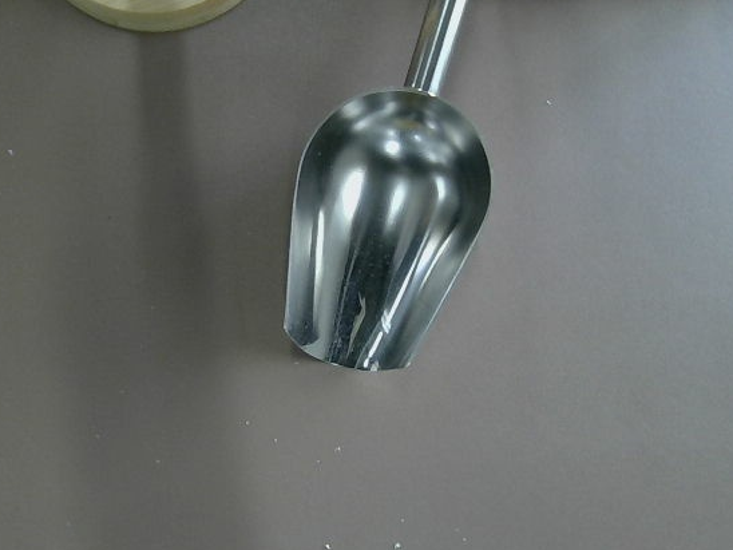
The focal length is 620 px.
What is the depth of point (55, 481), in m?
0.347
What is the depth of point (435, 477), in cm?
35.1
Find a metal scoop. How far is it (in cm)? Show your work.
Position in the image: (381, 252)
Edges: (298, 167), (489, 188)
Span in the image = √((489 - 298)² + (188 - 167)²) = 192 px
Physical span ≈ 9.7 cm
Depth = focal length · physical span / span in the image = 620 · 9.7 / 192 = 31.3 cm
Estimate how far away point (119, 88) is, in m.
0.345
